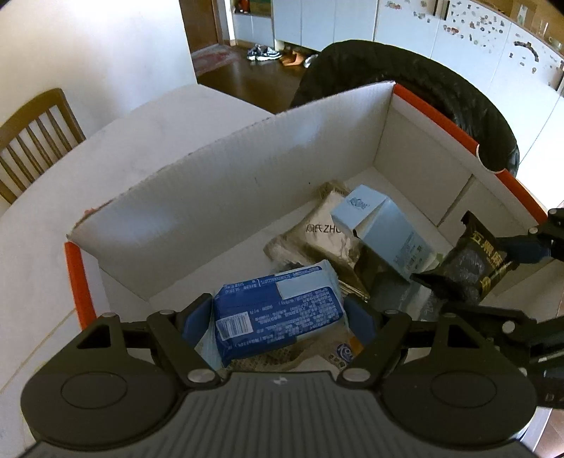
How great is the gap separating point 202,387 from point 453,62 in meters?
1.80

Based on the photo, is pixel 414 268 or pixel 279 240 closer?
pixel 414 268

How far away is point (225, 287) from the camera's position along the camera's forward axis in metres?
0.15

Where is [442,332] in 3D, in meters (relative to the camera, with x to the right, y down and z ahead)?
(0.056, 0.034, 0.074)

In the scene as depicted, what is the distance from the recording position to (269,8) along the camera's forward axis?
1.70 meters

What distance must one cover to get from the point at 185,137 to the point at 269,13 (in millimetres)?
2323

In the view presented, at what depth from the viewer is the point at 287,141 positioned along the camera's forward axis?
0.18 meters

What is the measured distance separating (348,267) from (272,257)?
67 millimetres

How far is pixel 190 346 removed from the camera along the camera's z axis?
0.07 m

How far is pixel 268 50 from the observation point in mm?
2012

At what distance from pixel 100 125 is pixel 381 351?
47.27 inches

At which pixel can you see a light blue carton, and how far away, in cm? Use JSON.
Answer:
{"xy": [388, 233], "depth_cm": 15.1}

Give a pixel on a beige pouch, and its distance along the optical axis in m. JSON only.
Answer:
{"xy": [317, 236], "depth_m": 0.202}

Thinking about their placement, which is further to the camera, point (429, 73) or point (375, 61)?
point (375, 61)

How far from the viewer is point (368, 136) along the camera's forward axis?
0.764 feet

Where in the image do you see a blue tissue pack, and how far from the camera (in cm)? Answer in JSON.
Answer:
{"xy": [279, 310], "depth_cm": 13.7}

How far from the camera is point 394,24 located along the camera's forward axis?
1.14 meters

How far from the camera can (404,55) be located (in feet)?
1.31

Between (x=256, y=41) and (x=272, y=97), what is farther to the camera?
(x=256, y=41)

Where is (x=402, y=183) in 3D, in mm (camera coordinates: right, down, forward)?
(129, -55, 253)
